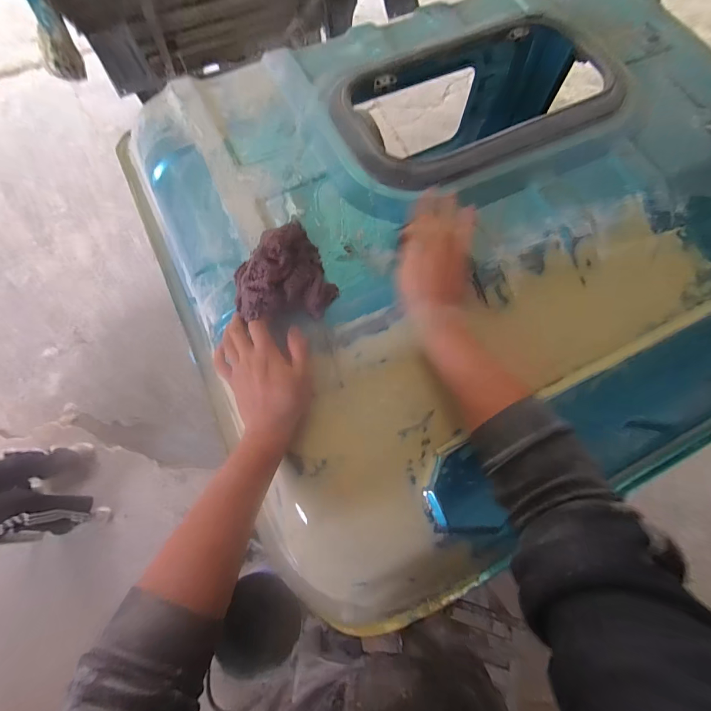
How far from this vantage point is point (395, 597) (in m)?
0.472

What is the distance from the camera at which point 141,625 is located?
0.931ft

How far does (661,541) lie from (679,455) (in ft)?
1.325

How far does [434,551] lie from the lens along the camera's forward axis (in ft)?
1.529

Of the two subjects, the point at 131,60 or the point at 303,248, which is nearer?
the point at 303,248

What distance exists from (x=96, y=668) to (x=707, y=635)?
418mm

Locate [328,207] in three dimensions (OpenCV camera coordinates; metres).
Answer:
(-0.042, -0.228, 0.545)

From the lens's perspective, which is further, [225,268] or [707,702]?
[225,268]

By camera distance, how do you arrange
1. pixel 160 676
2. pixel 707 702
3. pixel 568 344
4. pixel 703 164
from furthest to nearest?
pixel 703 164 → pixel 568 344 → pixel 160 676 → pixel 707 702

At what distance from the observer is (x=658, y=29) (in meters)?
0.715

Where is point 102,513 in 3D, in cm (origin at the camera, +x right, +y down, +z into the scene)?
(-157.0, 98.3, 219.7)

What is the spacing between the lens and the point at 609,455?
548mm

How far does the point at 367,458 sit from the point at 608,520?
26.7 cm

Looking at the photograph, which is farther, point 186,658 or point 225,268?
point 225,268

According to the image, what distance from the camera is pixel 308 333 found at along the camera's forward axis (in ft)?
1.530

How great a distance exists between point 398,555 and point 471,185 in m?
0.534

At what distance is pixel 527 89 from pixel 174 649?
1.515 m

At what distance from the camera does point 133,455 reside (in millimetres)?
2273

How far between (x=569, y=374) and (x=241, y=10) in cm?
275.6

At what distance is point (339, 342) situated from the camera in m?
0.486

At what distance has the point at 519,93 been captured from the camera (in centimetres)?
112.3

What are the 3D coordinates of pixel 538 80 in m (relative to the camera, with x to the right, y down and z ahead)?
(0.559, -0.841, 1.082)

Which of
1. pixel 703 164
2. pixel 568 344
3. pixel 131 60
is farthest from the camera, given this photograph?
pixel 131 60
